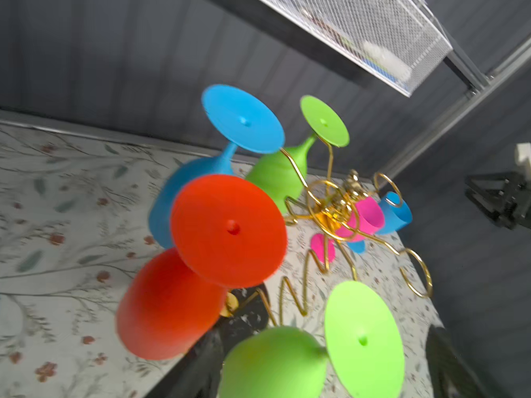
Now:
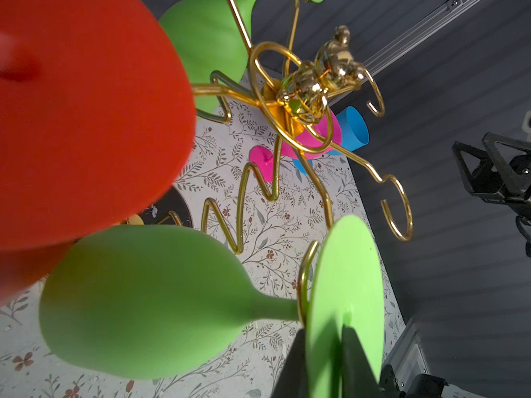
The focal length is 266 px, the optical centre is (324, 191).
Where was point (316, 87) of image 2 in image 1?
[343, 202]
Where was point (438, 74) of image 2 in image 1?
[472, 151]
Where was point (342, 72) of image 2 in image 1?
[356, 194]
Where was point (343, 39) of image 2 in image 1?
[354, 176]
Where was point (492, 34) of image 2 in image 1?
[514, 111]
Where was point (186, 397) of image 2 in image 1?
out of view
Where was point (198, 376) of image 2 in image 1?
out of view
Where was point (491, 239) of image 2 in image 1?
out of view
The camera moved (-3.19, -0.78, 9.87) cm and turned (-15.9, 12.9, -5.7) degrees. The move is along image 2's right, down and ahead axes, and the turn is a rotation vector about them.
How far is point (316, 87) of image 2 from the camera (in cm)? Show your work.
Same point in image 1: (343, 202)
Lens distortion: small, but non-square pixels can throw off triangulation
Depth ≈ 14.7 cm
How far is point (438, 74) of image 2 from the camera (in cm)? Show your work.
Same point in image 1: (472, 151)
Lens distortion: small, but non-square pixels can throw off triangulation
Depth ≈ 74.3 cm
